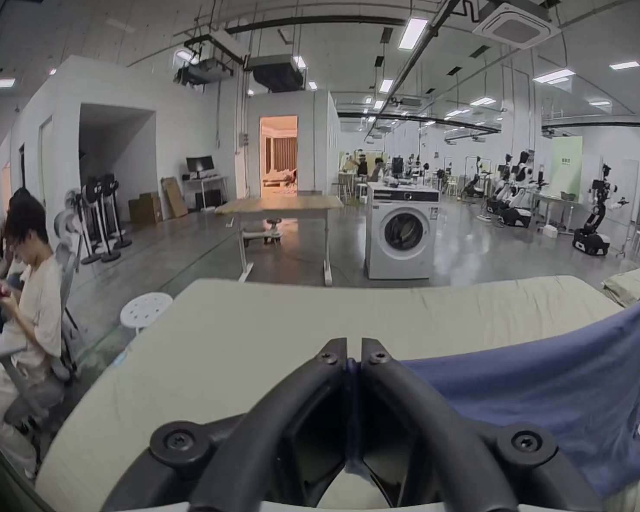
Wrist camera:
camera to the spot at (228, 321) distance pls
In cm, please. 78.3
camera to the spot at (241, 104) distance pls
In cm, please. 562.8
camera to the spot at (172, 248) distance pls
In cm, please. 311.1
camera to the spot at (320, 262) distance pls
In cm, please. 266.2
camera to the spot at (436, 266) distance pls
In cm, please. 246.3
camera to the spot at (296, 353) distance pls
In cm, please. 65.8
